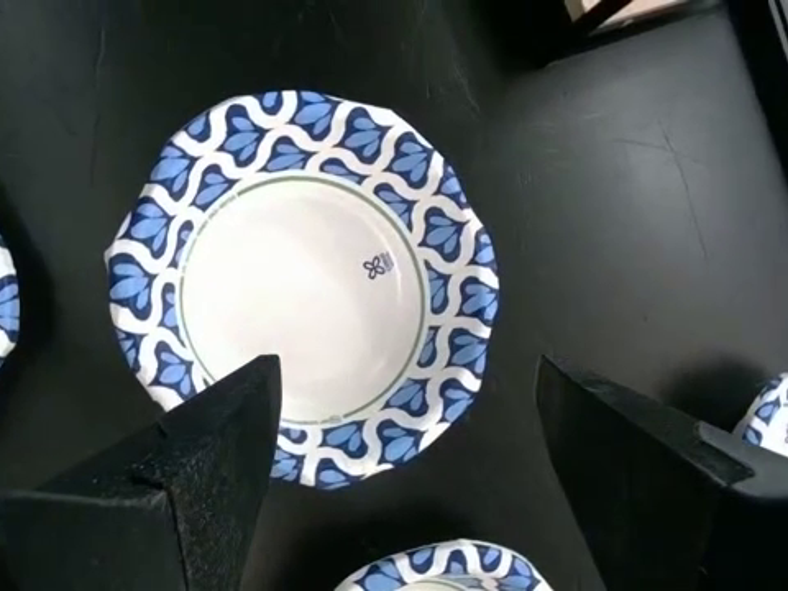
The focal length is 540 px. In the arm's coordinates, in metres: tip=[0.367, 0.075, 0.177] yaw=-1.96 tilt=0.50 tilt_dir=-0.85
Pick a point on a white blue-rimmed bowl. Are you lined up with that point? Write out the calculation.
White blue-rimmed bowl: at (317, 312)
Spot straight below the gripper: (310, 356)
Offset right in the picture ≈ 0.004 m
Offset up in the picture ≈ 0.023 m
Picture right, in the arm's axes = (cos(yaw), sin(yaw)) = (cos(-1.96), sin(-1.96)) = (-0.379, -0.925)
Picture up, in the arm's axes = (-sin(yaw), cos(yaw)) = (0.925, -0.379)
Move = offset right * picture right + offset up * picture up = 0.004 * (-0.379, -0.925) + 0.023 * (0.925, -0.379) = (0.020, -0.012) m
New position = tip + move = (0.367, 0.075) + (0.020, -0.012) = (0.387, 0.063) m
Distance to move = sqrt(0.020^2 + (-0.012)^2) = 0.023 m
Lined up (within 0.02 m)? 0.023 >= 0.02, so no
